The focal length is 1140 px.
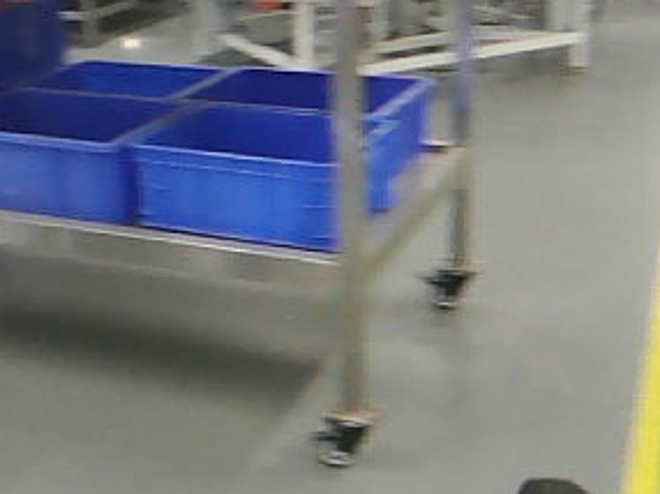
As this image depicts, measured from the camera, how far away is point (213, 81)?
8.056ft

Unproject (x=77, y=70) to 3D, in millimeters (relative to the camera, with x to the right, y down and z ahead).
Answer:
(-584, -411, 2631)

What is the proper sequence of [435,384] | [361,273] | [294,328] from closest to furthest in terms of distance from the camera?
[361,273] → [435,384] → [294,328]

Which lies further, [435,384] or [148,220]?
[435,384]

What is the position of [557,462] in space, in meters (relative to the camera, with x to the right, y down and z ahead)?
(0.404, 0.387, 2.080)

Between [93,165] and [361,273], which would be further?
[93,165]

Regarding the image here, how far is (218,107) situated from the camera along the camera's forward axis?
2323mm

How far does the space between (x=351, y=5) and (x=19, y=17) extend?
1084mm

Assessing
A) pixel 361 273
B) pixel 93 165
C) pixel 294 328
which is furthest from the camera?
pixel 294 328

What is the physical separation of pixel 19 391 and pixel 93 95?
65.1 centimetres

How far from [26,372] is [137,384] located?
0.252m

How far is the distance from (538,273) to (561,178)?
0.743 metres

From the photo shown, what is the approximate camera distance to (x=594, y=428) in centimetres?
219.1

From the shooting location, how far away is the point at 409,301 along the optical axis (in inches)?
107.89

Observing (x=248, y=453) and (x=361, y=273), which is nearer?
(x=361, y=273)

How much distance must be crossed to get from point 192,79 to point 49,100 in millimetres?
320

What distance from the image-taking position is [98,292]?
2.795 meters

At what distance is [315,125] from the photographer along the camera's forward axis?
2.251 meters

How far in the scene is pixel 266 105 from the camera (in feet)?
8.219

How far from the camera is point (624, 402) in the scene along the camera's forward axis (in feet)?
7.492

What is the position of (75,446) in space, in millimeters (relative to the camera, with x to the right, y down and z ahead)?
(-480, 379, 2124)

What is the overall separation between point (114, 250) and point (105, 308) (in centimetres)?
69.1

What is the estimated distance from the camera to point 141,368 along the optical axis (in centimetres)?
242.1
